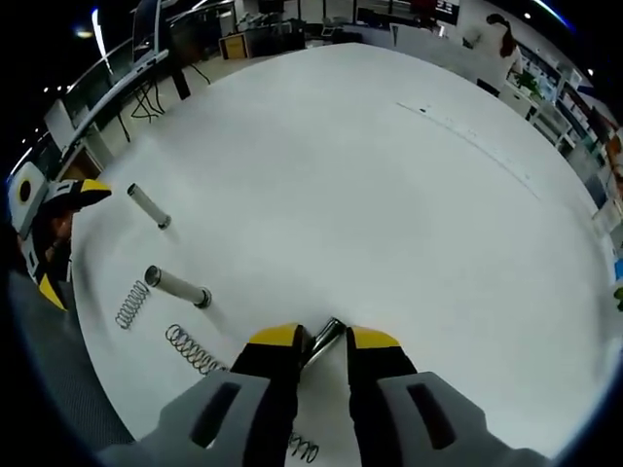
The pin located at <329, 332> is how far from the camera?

It's 12.0 centimeters away.

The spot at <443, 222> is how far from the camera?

It's 16.2 centimeters away.

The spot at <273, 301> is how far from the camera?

It's 13.5 centimeters away.

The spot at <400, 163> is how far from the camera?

It's 19.6 centimeters away.

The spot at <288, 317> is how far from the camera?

It's 13.0 centimeters away.

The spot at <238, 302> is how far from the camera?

It's 13.4 centimeters away.

